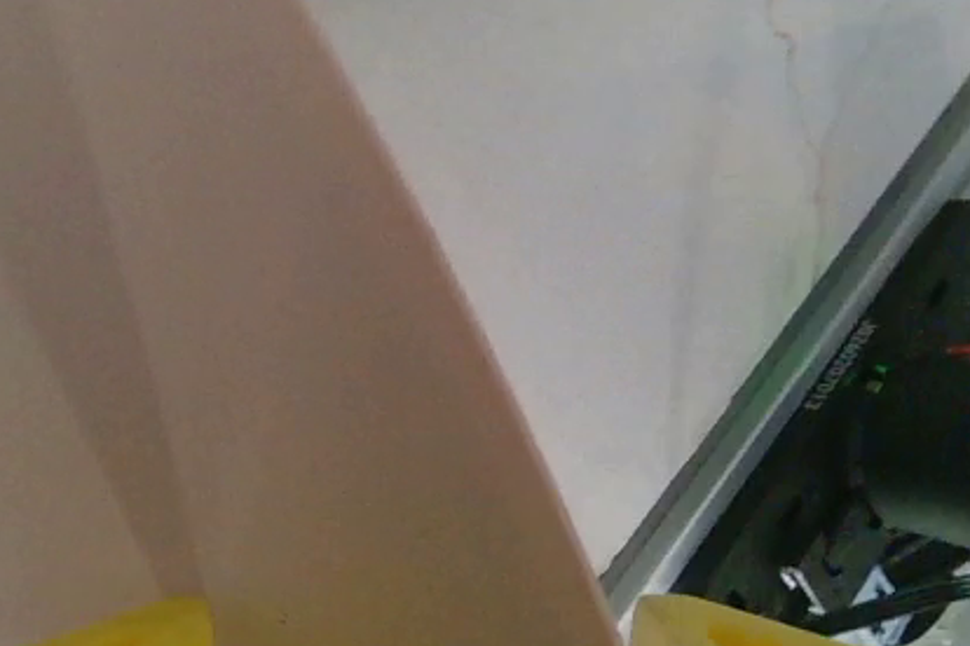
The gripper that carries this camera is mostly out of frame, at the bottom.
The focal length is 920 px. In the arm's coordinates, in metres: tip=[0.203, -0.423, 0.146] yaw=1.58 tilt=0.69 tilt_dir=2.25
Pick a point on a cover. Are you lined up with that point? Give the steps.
Cover: at (10, 209)
Spot straight below the gripper: (424, 643)
Offset right in the image ≈ -0.034 m
Offset up in the image ≈ 0.045 m
Image right, in the arm's axes = (cos(yaw), sin(yaw)) = (cos(1.58), sin(1.58)) = (-0.009, 1.000)
Image up, in the arm's axes = (-sin(yaw), cos(yaw)) = (-1.000, -0.009)
Move = offset right × image right + offset up × image up = -0.034 × (-0.009, 1.000) + 0.045 × (-1.000, -0.009) = (-0.045, -0.034) m
Goal = tip + move = (0.203, -0.423) + (-0.045, -0.034) = (0.158, -0.457) m
Length of the move = √((-0.045)² + (-0.034)²) = 0.056 m
Lined up (within 0.02 m)? 0.056 ≥ 0.02, so no
